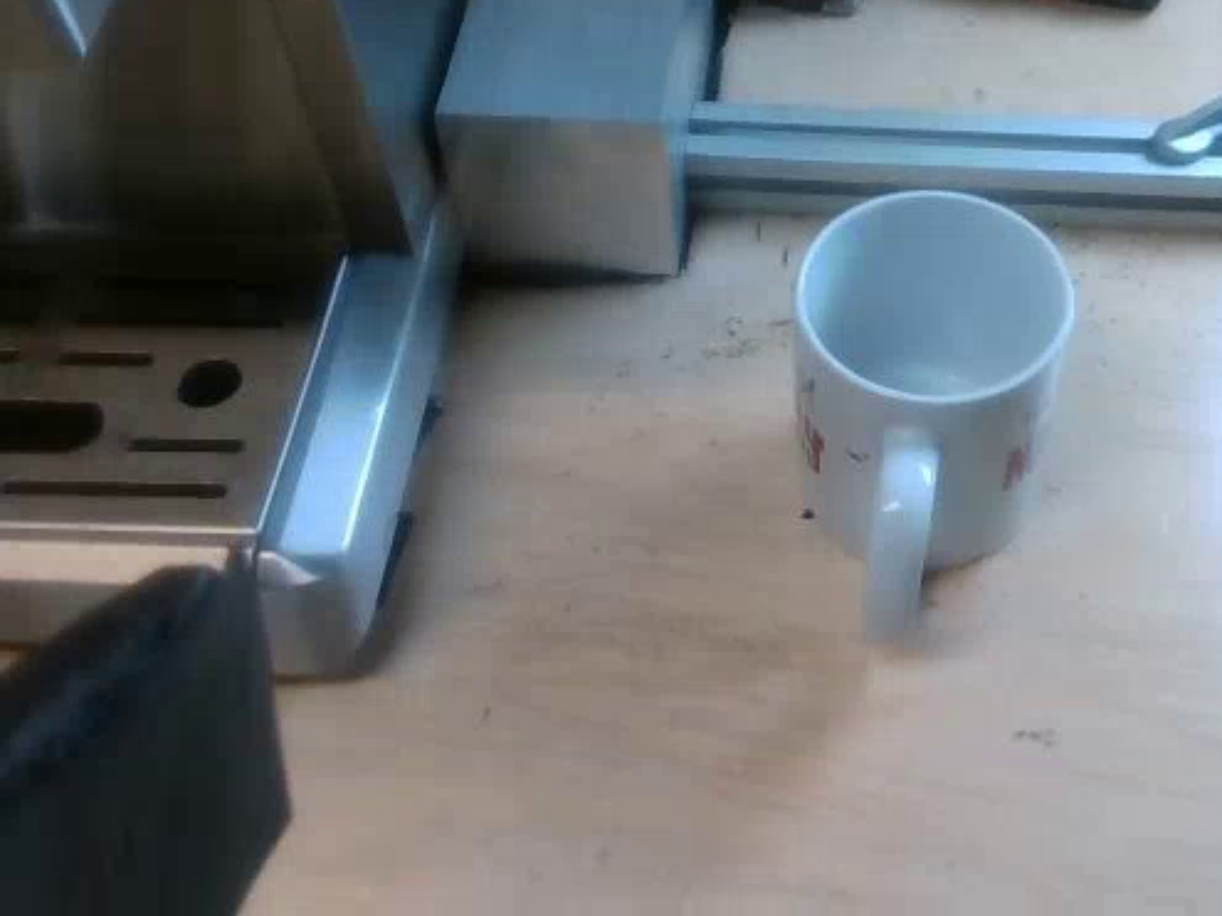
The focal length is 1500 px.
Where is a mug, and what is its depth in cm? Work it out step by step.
Position in the image: (934, 374)
Opposite edges: (931, 191), (940, 568)
Apparent span = √((940 − 931)² + (568 − 191)²) = 377 px
Physical span ≈ 12.0 cm
Depth = focal length × physical span ÷ apparent span = 1500 × 12.0 ÷ 377 = 47.7 cm
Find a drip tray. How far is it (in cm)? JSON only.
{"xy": [149, 423], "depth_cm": 45.5}
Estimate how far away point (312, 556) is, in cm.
43.1
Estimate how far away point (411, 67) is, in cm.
49.8
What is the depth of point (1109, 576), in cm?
48.8
